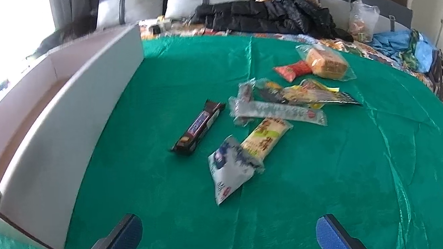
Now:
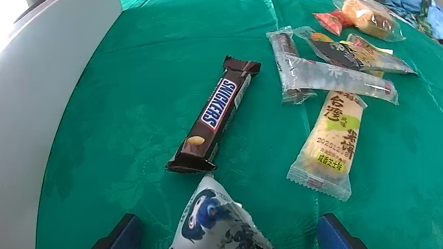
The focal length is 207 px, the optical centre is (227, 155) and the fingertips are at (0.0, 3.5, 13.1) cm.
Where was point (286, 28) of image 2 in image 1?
[252, 80]
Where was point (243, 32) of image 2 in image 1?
[223, 83]
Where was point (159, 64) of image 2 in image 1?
[168, 101]
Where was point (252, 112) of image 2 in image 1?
[218, 130]
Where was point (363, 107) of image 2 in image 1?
[288, 127]
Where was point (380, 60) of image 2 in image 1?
[312, 96]
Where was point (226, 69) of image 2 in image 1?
[205, 107]
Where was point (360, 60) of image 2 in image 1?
[287, 98]
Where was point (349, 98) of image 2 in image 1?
[275, 121]
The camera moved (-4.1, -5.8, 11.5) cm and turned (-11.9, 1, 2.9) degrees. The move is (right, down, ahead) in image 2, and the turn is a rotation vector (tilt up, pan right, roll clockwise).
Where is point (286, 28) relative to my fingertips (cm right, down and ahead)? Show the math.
Match in image 1: (252, 80)
Lens distortion: too large to triangulate
Depth ≈ 19.9 cm
Right of the camera ≈ 6.8 cm
Down from the camera ≈ -14.7 cm
Offset = (right, down, depth) - fingertips = (6.8, -14.7, 19.9) - (0.0, 3.5, 13.1) = (6.8, -18.2, 6.8) cm
Between the fingers? no
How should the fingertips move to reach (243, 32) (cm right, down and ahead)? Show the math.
Match in image 1: (223, 83)
Lens distortion: too large to triangulate
Depth ≈ 21.3 cm
Right of the camera ≈ 1.8 cm
Down from the camera ≈ -14.5 cm
Offset = (right, down, depth) - fingertips = (1.8, -14.5, 21.3) - (0.0, 3.5, 13.1) = (1.8, -18.0, 8.2) cm
Between the fingers? no
